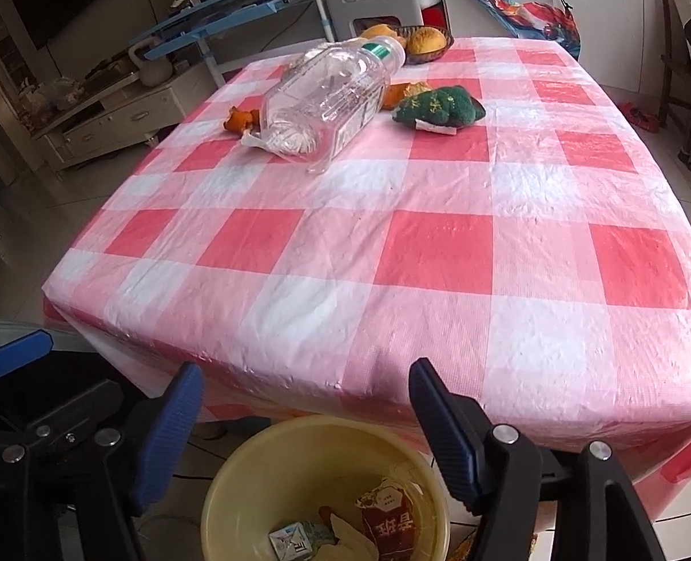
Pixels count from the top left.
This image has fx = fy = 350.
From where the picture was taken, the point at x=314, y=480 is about 396 mm away.
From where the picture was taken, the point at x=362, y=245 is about 182 mm away.
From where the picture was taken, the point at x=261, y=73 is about 440 mm away.
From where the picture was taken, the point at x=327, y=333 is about 151 mm away.
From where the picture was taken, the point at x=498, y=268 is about 153 mm away.
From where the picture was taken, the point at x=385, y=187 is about 210 mm away.
